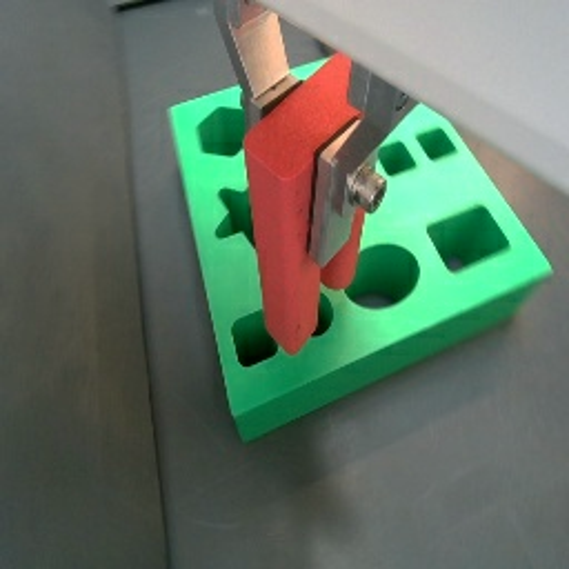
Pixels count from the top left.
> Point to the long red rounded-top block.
(292, 223)
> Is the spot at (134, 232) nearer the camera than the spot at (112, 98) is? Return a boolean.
true
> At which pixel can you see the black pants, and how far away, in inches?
The camera can't see the black pants from here.
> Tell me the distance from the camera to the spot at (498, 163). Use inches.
13.7 inches
